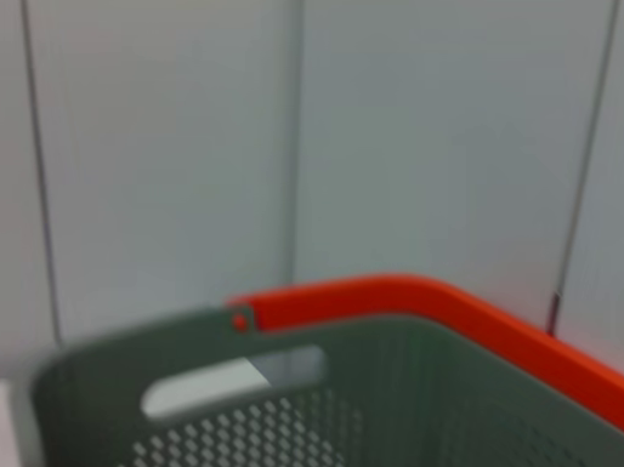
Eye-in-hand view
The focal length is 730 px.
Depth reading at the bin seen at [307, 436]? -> 0.457 m
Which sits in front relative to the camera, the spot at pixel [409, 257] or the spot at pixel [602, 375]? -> The spot at pixel [602, 375]
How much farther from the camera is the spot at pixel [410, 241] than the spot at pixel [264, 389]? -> 0.162 m
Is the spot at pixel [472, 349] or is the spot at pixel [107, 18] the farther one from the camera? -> The spot at pixel [107, 18]
